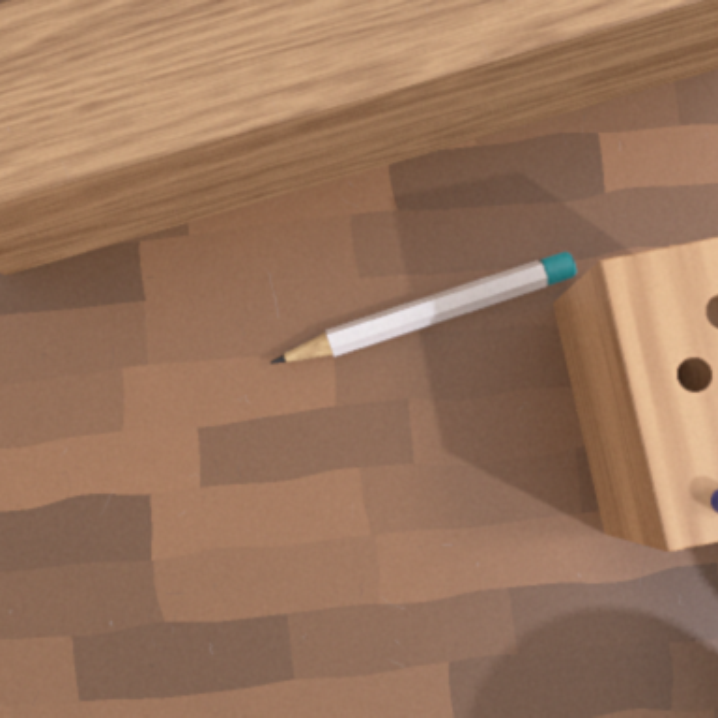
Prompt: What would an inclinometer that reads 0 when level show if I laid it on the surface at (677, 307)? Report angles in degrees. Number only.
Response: 0

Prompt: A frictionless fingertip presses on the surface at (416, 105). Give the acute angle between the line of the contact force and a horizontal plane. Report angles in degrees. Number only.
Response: 0

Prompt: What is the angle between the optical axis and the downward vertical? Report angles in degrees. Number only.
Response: 6

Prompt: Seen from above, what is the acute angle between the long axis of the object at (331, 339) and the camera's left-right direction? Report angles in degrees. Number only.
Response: 18

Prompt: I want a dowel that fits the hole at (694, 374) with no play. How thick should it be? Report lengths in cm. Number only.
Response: 0.9

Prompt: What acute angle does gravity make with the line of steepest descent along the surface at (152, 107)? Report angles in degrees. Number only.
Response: 90

